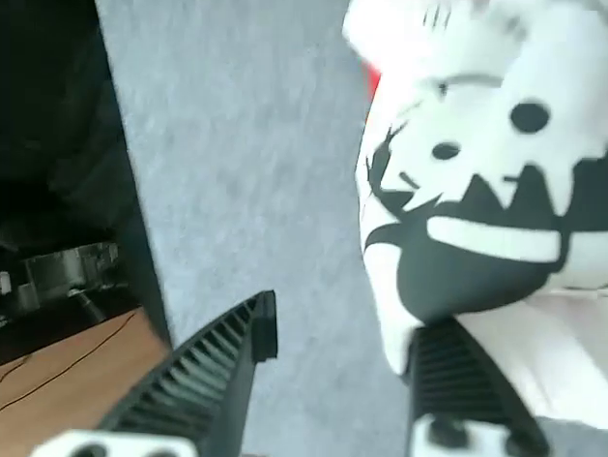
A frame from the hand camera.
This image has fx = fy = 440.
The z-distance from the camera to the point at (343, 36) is 27 cm.
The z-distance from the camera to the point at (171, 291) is 39 cm.
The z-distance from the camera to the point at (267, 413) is 36 cm.
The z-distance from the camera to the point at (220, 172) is 34 cm.
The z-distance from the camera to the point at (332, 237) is 30 cm.
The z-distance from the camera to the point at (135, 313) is 148 cm.
